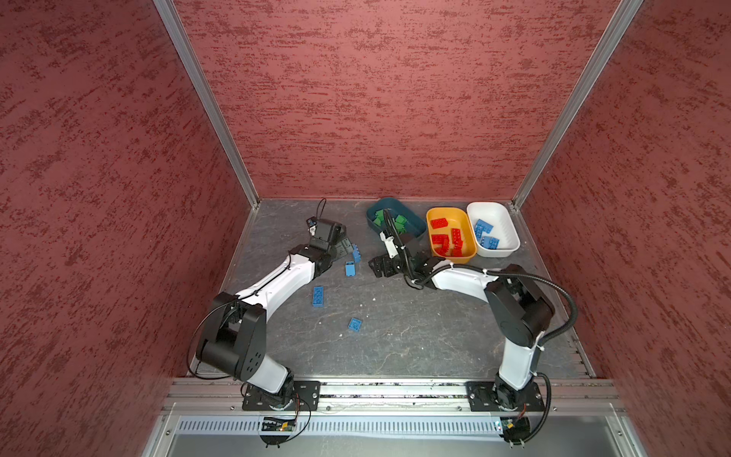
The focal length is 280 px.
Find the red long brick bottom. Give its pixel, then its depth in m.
(440, 223), 1.127 m
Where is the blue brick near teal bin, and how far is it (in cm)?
(318, 292), 94.0 cm
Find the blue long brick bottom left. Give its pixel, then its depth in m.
(355, 324), 0.875 m
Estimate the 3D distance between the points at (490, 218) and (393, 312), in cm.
58.5
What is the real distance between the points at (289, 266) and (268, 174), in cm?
72.1
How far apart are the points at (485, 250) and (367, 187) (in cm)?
54.9
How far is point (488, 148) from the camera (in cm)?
106.1
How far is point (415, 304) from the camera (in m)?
0.93
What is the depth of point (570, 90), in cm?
89.4
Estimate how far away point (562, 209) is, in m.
0.99
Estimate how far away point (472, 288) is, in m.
0.58
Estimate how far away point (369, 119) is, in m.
0.96
